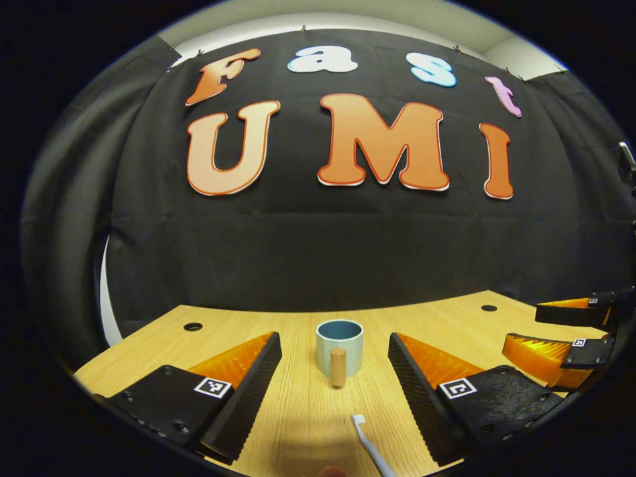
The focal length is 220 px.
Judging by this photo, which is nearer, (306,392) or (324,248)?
(306,392)

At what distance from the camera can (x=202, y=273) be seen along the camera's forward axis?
566 millimetres

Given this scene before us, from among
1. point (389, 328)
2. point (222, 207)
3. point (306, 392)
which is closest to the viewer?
point (306, 392)

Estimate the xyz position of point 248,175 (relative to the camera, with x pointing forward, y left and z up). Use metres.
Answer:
(0.507, 0.183, 0.186)

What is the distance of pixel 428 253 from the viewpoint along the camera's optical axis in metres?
0.553

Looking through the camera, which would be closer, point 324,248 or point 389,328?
point 389,328

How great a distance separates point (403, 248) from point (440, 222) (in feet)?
0.478

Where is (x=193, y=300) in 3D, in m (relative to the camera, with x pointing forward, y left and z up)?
(0.585, 0.413, -0.227)

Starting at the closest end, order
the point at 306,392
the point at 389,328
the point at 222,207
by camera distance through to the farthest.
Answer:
the point at 306,392 < the point at 389,328 < the point at 222,207

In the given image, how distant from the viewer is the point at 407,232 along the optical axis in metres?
0.540

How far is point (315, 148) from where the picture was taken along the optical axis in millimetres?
499

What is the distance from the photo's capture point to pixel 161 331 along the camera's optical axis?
1.308ft

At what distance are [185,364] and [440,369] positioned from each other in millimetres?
447

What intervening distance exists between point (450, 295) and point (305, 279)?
484 mm

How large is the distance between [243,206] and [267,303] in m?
0.319

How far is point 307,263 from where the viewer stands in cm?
55.5

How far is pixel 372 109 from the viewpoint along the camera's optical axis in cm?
47.5

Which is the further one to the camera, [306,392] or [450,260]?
[450,260]

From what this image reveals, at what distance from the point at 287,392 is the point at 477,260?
68.6cm

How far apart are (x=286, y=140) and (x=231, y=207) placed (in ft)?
0.805

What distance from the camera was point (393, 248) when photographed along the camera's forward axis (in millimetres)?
549

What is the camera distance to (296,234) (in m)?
0.540

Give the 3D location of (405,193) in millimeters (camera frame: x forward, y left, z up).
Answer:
(521, -231, 138)
